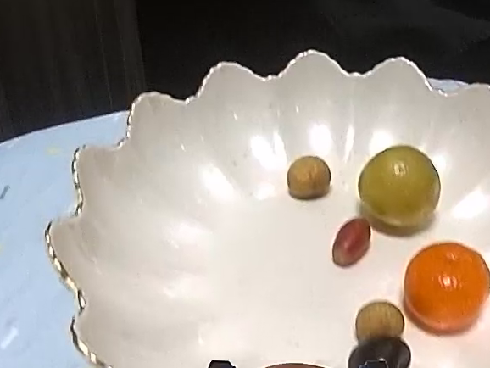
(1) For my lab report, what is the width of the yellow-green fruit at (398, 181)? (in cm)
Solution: I'd estimate 4.7 centimetres.
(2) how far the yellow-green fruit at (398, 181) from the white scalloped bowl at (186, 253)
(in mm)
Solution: roughly 127 millimetres
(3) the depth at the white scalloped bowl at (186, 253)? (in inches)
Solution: Roughly 11.5 inches.
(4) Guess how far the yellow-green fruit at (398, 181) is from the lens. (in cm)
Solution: Roughly 28.4 centimetres from the viewpoint.
